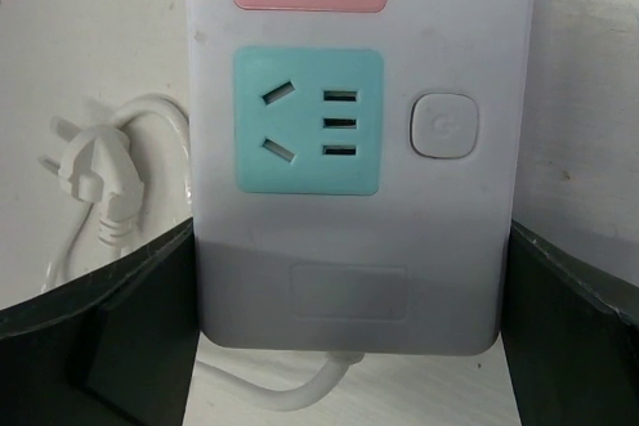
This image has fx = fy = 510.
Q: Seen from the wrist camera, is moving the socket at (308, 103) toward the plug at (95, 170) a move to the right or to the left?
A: Left.
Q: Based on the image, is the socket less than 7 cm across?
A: Yes.
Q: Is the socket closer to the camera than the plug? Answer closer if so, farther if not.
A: Closer.
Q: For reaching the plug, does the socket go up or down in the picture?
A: Down.
